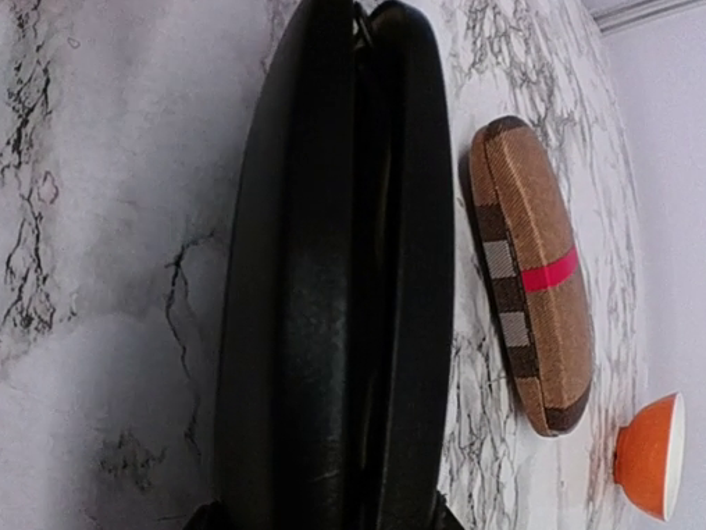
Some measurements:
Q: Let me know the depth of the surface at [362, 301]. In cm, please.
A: 7.5 centimetres
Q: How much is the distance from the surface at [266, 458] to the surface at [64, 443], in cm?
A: 5.8 centimetres
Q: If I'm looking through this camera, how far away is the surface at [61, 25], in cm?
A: 9.8 centimetres
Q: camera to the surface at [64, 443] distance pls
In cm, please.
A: 8.8 centimetres
